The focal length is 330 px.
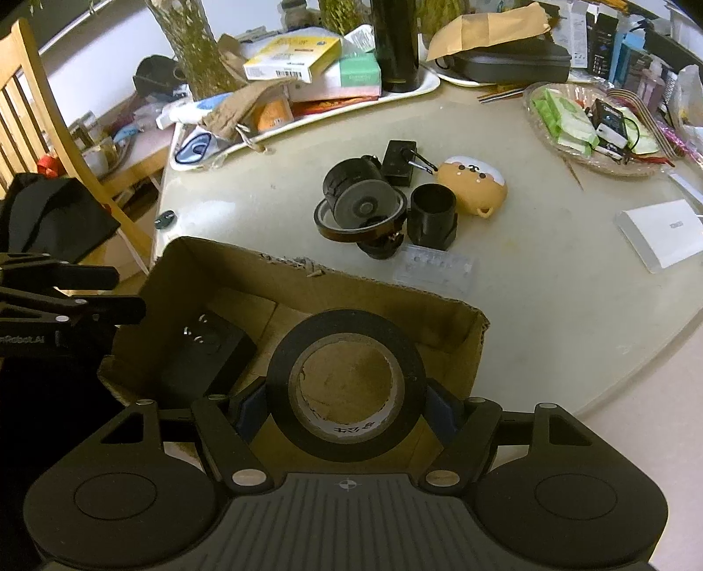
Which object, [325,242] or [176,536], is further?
[325,242]

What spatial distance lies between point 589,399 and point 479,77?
0.460 metres

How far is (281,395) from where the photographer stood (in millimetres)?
127

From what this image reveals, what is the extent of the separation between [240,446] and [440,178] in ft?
0.959

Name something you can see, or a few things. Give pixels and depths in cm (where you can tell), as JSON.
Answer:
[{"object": "black cylinder", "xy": [358, 193], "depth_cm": 26.2}, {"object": "amber tape ring", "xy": [325, 230]}, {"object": "orange bear-faced case", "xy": [475, 184], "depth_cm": 26.6}, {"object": "black cup-like tube", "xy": [433, 212], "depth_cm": 24.9}, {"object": "clear blister strip", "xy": [435, 269]}]

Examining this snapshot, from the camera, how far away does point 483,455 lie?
0.064 m

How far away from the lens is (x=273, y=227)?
32.9 cm

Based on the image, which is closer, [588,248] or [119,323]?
[119,323]

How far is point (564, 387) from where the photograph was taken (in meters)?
0.211

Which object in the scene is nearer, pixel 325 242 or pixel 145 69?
pixel 325 242

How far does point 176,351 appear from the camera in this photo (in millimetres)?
238

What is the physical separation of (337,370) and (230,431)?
6.52 inches

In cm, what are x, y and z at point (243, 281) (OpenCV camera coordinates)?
(-8.7, -1.9, 26.2)

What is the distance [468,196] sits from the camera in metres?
0.273

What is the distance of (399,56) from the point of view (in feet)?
1.231

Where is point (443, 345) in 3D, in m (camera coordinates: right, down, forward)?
(0.066, 0.028, 0.221)

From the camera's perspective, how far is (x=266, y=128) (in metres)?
0.382

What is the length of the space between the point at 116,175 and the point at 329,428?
2.860 feet
